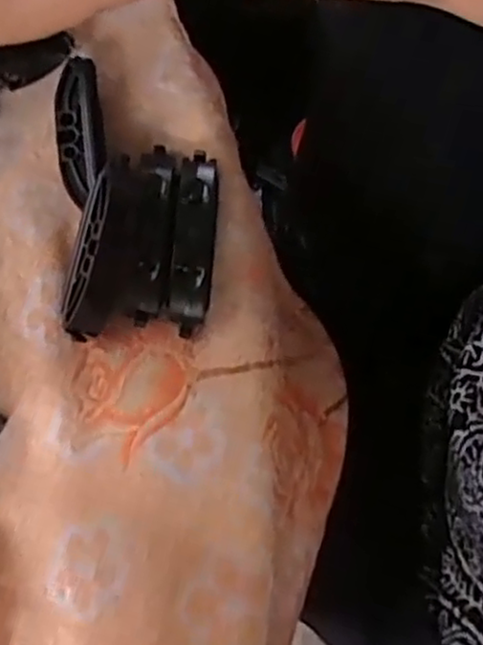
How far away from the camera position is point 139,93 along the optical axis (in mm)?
324

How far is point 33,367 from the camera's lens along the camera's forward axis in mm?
305

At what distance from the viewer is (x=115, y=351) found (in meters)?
0.31

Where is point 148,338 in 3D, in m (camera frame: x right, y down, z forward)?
(-0.042, 0.005, 0.310)

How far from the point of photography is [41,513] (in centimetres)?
29.9

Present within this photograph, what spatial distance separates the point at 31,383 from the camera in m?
0.30

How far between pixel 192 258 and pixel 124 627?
0.494 feet

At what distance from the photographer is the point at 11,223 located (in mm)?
312

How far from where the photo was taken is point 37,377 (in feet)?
1.00

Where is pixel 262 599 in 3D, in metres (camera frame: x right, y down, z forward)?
(0.008, 0.109, 0.300)

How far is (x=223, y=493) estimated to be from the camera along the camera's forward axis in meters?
0.30

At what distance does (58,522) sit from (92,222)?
0.13m

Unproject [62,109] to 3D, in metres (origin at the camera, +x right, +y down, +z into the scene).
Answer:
(-0.083, -0.099, 0.305)

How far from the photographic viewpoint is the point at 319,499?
344mm

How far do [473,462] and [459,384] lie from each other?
0.05 m

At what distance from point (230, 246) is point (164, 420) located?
0.08m
